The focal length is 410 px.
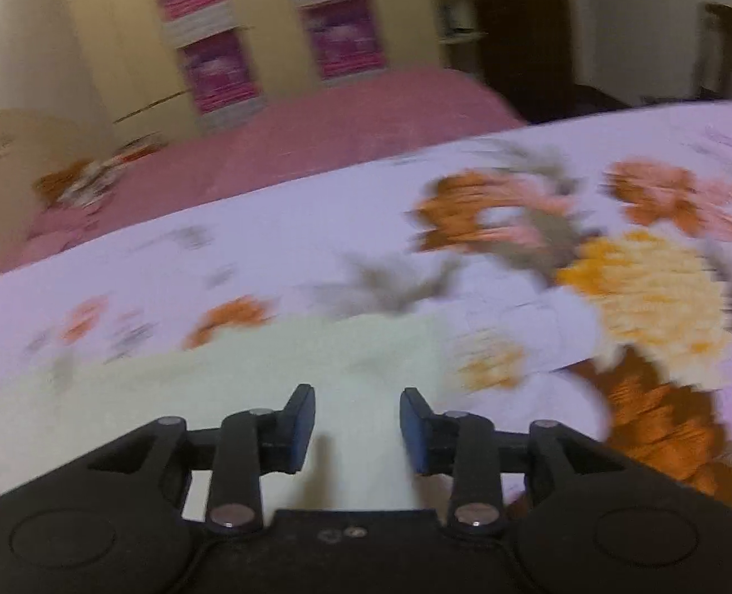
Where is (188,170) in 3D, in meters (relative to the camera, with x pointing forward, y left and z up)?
(1.517, 0.712, 0.512)

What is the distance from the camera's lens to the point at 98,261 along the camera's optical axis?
397mm

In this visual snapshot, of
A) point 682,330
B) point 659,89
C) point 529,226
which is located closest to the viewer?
point 682,330

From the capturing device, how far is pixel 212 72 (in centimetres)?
210.8

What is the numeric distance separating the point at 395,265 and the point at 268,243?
4.64 inches

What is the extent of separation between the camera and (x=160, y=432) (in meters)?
0.082

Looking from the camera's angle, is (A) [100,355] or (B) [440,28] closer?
(A) [100,355]

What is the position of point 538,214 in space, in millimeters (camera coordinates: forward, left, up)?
(284, -126, 61)

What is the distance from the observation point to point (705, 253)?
0.707ft

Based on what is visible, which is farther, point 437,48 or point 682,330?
point 437,48

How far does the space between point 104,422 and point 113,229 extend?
4.455 feet

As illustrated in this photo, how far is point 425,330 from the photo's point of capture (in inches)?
9.06

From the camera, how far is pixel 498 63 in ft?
8.674

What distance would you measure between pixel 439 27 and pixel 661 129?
7.535 feet

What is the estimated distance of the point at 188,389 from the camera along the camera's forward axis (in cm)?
23.0

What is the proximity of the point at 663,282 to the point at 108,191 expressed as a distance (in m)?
2.034

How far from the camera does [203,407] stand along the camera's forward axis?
8.52 inches

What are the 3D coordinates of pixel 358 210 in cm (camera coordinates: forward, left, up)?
(34.4, 0.6, 7.3)

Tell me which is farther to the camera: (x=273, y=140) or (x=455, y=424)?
(x=273, y=140)

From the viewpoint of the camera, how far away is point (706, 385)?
0.511ft

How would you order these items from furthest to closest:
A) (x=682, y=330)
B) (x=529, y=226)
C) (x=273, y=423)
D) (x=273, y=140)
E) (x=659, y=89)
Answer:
1. (x=659, y=89)
2. (x=273, y=140)
3. (x=529, y=226)
4. (x=682, y=330)
5. (x=273, y=423)

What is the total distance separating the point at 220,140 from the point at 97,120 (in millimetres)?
1136

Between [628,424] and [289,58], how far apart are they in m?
2.511
